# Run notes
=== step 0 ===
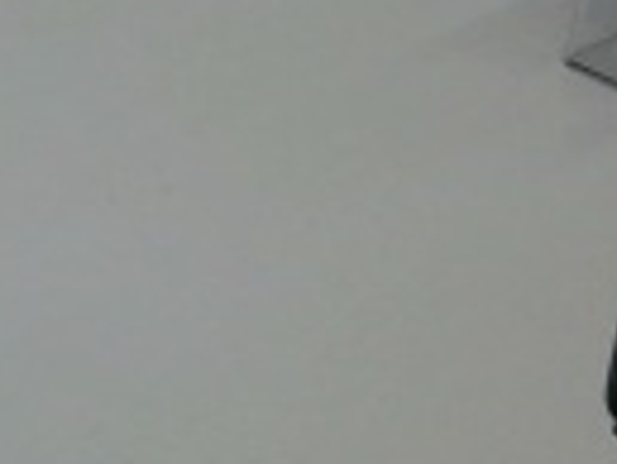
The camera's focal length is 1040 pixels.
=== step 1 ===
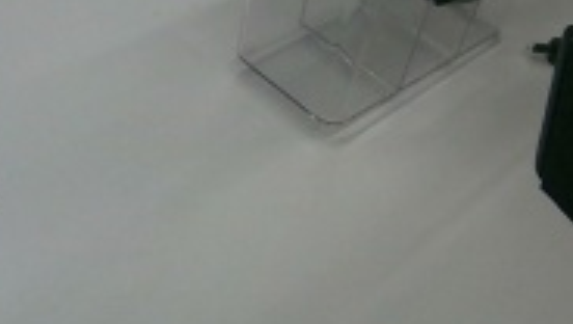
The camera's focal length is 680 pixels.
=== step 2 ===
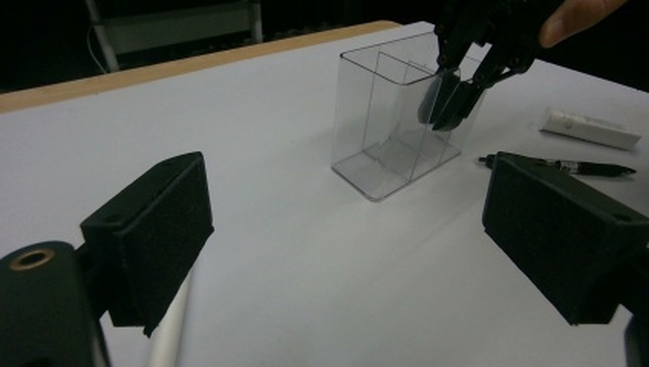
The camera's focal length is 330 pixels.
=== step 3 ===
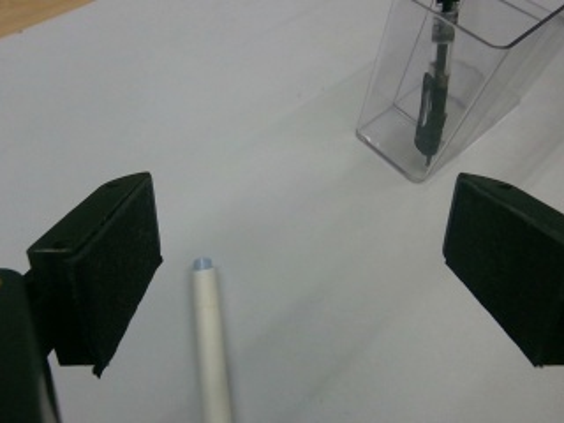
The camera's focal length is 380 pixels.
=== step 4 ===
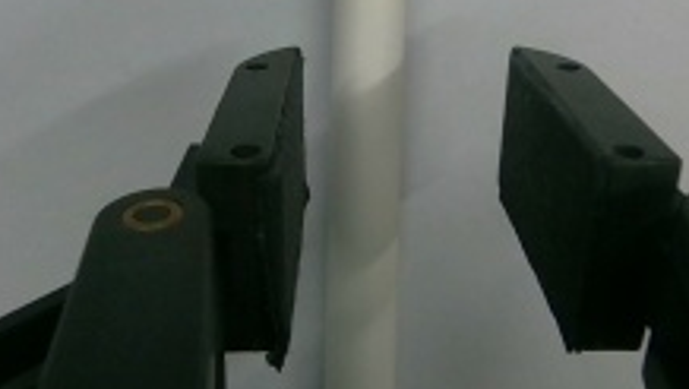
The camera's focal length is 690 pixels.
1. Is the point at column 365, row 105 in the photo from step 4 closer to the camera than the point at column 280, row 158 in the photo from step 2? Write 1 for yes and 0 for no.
1
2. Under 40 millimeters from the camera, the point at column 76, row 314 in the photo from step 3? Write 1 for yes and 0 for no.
0
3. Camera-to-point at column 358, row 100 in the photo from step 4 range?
Approx. 121 millimeters
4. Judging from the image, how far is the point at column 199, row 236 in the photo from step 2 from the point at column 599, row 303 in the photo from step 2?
Approx. 95 millimeters
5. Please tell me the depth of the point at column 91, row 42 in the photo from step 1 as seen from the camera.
Approx. 303 millimeters
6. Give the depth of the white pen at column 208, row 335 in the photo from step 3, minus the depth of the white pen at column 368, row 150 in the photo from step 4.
71 millimeters
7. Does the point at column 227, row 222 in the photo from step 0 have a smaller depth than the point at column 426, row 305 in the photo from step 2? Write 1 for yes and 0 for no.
0
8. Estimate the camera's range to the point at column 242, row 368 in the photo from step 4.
Approx. 132 millimeters
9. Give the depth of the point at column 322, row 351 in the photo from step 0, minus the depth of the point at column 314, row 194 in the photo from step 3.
47 millimeters
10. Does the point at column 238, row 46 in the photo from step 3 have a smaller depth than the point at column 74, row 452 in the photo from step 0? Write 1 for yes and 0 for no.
0
